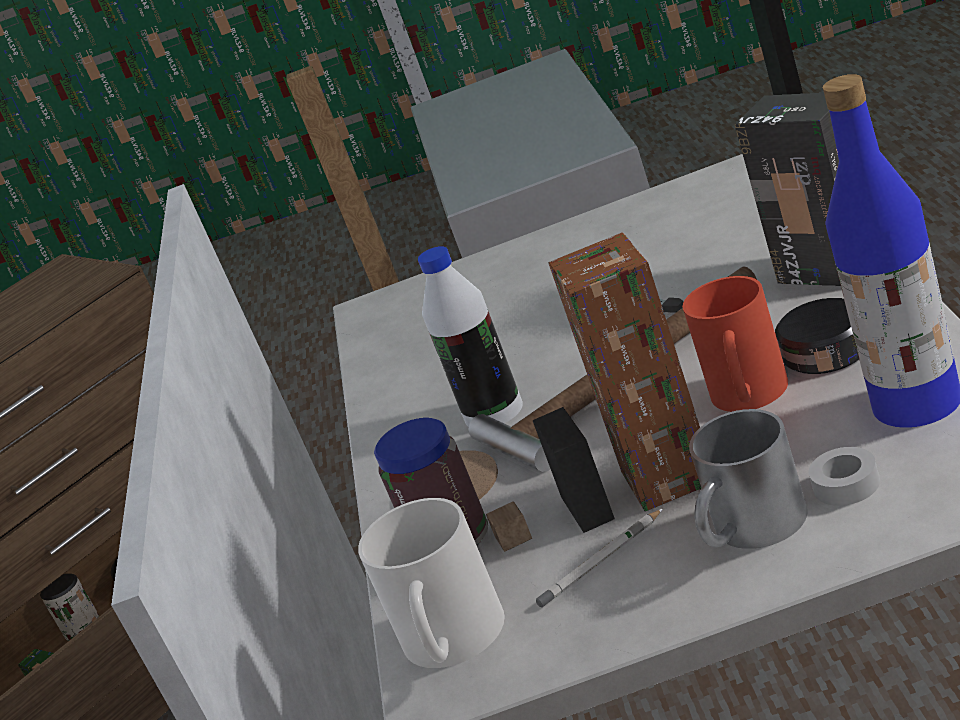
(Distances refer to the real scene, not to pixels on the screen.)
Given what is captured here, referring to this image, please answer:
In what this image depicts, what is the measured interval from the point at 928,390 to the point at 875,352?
5.6cm

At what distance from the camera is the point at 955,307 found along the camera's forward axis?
3.128 metres

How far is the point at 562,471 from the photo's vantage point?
1287 mm

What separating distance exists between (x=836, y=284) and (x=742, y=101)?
3.025 meters

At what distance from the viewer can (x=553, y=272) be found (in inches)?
49.85

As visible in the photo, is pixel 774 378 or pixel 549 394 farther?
pixel 549 394

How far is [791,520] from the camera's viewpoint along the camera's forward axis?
1217 millimetres

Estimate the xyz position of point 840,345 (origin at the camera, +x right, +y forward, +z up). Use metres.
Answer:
(0.327, 1.388, 0.013)

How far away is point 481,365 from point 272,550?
0.291 m

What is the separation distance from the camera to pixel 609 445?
1423 millimetres

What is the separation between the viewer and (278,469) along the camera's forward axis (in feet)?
5.746

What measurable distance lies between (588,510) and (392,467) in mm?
171

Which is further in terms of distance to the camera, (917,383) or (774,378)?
(774,378)

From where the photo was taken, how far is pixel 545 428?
1315mm

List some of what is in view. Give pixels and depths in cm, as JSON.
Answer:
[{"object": "bottle", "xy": [886, 273], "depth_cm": 122.1}, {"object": "box", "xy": [631, 366], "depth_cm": 125.2}]

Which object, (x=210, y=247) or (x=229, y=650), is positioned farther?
(x=210, y=247)

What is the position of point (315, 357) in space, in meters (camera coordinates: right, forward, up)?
(-0.422, 3.928, 0.006)

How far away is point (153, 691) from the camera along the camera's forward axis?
2798mm
